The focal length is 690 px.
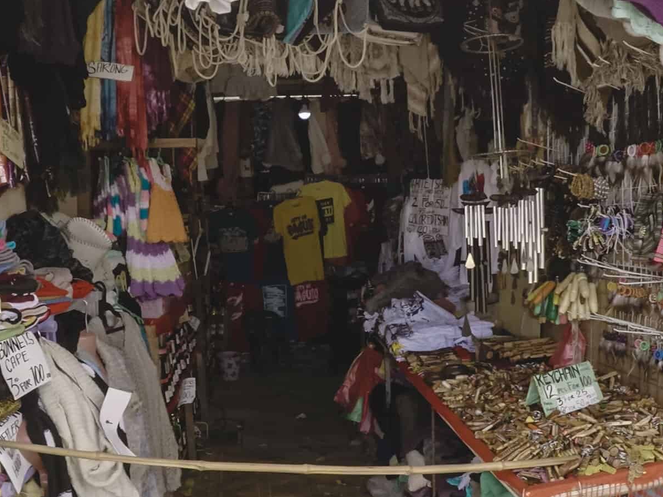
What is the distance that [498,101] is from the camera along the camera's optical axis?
4.09 m

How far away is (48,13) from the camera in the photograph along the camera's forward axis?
274 cm

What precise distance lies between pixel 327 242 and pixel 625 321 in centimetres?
452

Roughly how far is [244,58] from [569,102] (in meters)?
1.92

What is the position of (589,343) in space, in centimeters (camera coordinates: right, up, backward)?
(151, -56, -405)

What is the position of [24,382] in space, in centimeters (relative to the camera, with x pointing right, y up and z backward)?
(-122, -53, -276)

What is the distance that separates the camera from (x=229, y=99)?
6560 millimetres

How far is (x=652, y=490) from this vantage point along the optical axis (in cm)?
289

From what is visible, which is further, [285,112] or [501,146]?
[285,112]

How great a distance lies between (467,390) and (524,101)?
1.80 metres

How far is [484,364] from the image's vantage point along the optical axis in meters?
4.41

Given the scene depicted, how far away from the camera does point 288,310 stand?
8.50m

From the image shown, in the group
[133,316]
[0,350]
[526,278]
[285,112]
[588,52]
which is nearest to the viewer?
[0,350]

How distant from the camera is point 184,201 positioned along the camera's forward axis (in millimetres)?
5501

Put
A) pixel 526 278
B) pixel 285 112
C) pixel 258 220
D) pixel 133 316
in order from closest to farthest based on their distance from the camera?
pixel 133 316
pixel 526 278
pixel 285 112
pixel 258 220

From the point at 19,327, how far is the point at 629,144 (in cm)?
295

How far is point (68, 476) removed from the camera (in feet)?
9.48

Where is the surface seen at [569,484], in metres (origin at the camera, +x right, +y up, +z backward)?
(0.92, -0.91, -2.69)

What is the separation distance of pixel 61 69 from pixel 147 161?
4.26 feet

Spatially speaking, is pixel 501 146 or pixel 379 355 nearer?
pixel 501 146

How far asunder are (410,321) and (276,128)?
2.53 m

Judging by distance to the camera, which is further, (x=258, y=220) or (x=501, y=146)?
(x=258, y=220)

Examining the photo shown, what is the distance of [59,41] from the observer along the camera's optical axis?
9.09ft
